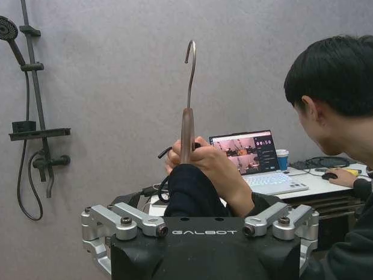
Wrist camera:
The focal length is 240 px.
Q1. Camera distance of the spot at pixel (19, 136), in meters? Reply in plain English.
A1. 1.2 metres from the camera.

Q2. The spot at pixel (264, 167) and the spot at pixel (326, 90): which of them is farther from the lens? Reply in plain English.
A2. The spot at pixel (264, 167) is the more distant one.

Q3. From where this photo was taken, how far away is the spot at pixel (216, 23), in meters? Reply in plain English.
A3. It's 1.4 metres away.

Q4. Find the depth of the spot at pixel (167, 38). [meters] Reply in plain English.
A4. It's 1.4 metres away.

Q5. How far into the scene is the spot at pixel (58, 180), counting from the camera, in meters? Reply in plain English.
A5. 1.4 metres.

Q6. Please give distance of the spot at pixel (167, 38) from the spot at pixel (19, 136). [meters] Reply in plain English.
A6. ~1.0 metres

